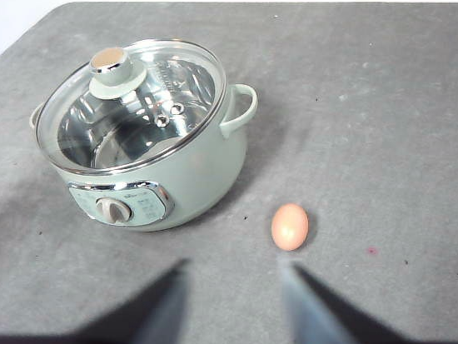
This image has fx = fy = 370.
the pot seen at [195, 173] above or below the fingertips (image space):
Above
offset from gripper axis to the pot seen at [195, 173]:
Left by 5.2 centimeters; down by 6.0 centimeters
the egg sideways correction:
Right by 5.5 centimeters
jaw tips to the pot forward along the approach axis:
28.8 centimeters
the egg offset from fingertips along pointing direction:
26.4 centimeters
